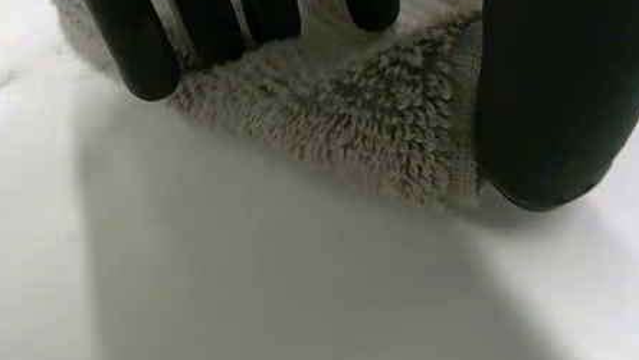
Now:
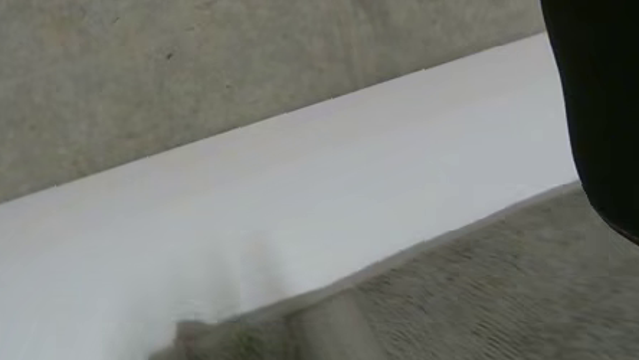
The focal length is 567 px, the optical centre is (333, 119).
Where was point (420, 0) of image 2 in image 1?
out of view
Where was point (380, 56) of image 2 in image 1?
out of view
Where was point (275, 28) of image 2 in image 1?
out of view
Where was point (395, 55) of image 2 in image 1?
out of view
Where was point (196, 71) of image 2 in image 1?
out of view
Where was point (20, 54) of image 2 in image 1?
out of view
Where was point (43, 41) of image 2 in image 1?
out of view
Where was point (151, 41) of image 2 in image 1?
out of view
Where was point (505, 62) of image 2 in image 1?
out of view
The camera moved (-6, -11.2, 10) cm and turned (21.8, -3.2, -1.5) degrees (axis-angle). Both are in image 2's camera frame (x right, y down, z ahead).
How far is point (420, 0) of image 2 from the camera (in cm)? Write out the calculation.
In image 1: out of view, so can't triangulate
Depth by eye ≈ 69.1 cm
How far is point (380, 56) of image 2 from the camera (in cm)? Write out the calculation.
In image 1: out of view, so can't triangulate
Depth by eye ≈ 69.1 cm
